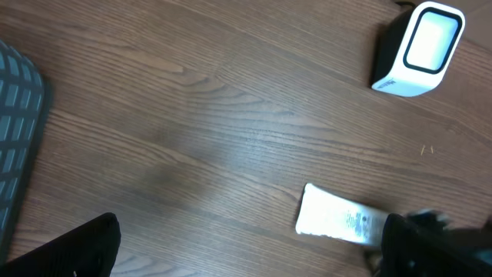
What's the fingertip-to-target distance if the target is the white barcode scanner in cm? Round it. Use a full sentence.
From the end effector fingertips to the white barcode scanner it is 41 cm.
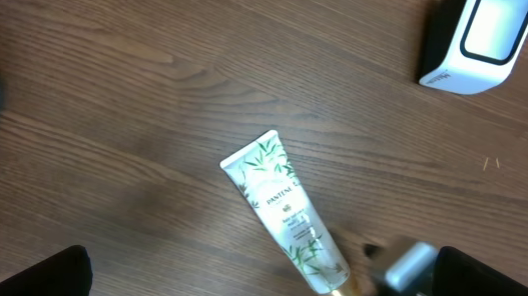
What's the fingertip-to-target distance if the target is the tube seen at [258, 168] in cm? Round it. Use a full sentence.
From the end effector fingertips to the tube it is 28 cm.
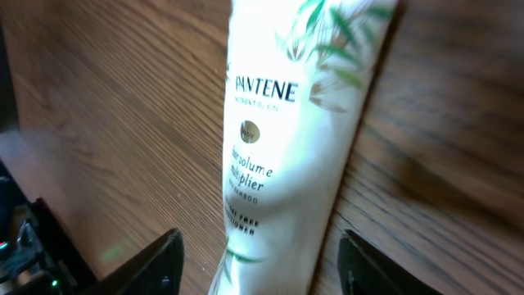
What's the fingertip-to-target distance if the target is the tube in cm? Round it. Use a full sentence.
From the end effector fingertips to the tube it is 7 cm.
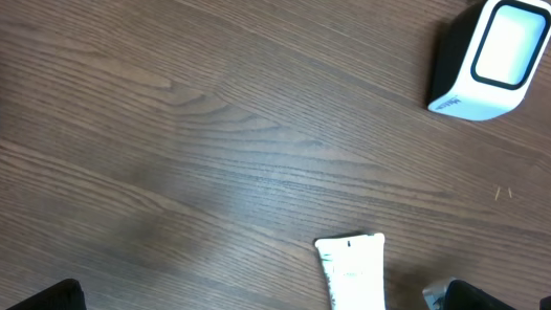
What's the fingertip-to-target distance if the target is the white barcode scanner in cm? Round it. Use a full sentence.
From the end effector fingertips to the white barcode scanner it is 41 cm.
